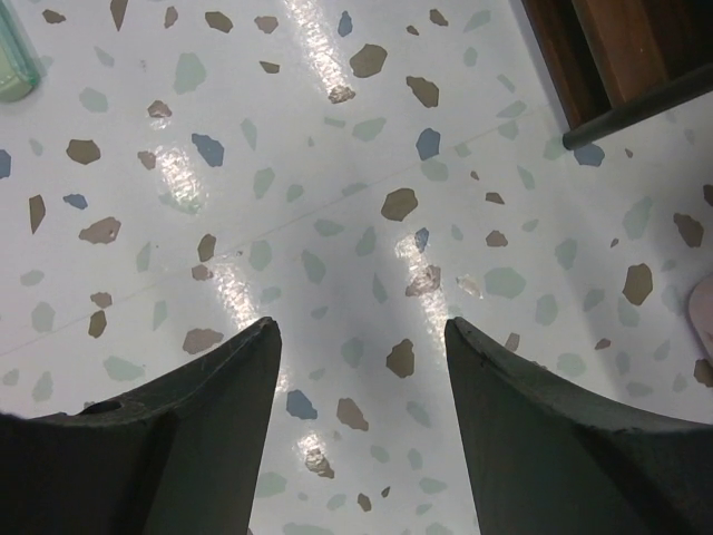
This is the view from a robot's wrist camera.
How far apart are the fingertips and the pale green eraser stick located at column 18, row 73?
7.8 inches
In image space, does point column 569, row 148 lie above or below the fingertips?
above
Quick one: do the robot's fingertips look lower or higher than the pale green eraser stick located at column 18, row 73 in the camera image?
lower
